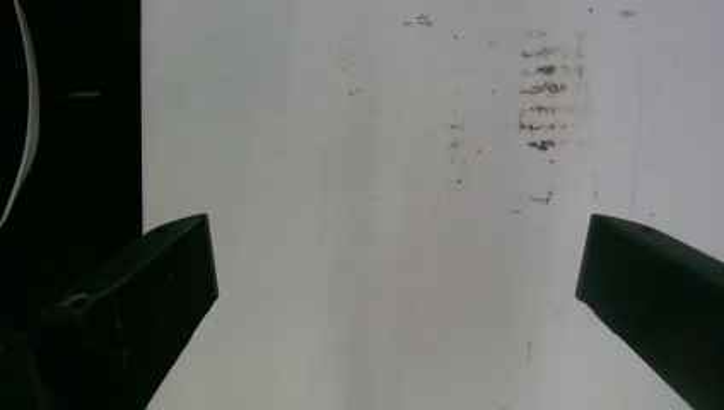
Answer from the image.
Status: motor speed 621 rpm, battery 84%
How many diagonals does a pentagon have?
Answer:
A pentagon has five diagonals.
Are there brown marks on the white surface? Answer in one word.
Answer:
Yes
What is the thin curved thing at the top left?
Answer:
A pale, cable-like strip
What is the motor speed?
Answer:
621 rpm
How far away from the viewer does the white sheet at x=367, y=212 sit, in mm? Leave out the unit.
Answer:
222
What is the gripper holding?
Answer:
Nothing
